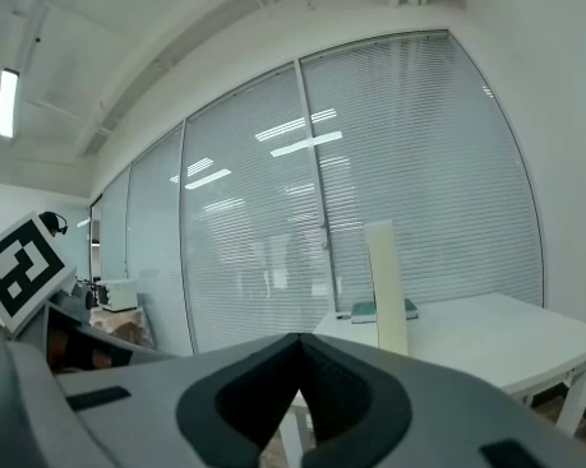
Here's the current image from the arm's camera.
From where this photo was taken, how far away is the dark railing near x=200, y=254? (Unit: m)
No dark railing visible.

